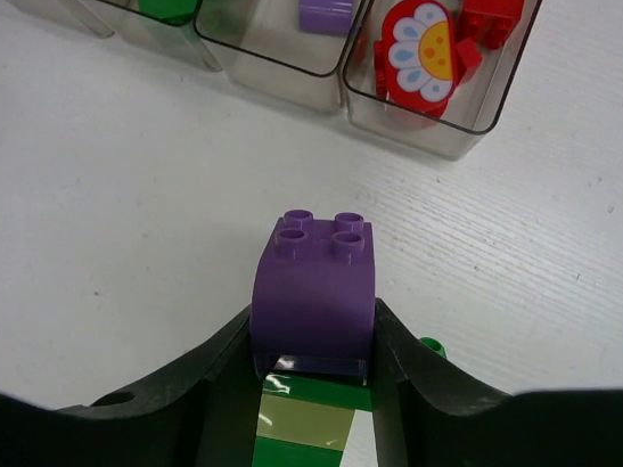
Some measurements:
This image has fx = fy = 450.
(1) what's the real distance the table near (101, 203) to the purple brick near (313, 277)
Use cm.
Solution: 22.4 centimetres
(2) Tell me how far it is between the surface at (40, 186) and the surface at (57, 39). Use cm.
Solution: 9.7 centimetres
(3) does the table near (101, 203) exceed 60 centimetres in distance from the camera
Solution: No
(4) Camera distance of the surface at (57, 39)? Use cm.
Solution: 30.4 centimetres
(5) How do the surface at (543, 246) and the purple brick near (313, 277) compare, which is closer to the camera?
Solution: The purple brick near (313, 277)
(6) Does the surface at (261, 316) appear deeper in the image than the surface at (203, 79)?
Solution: No
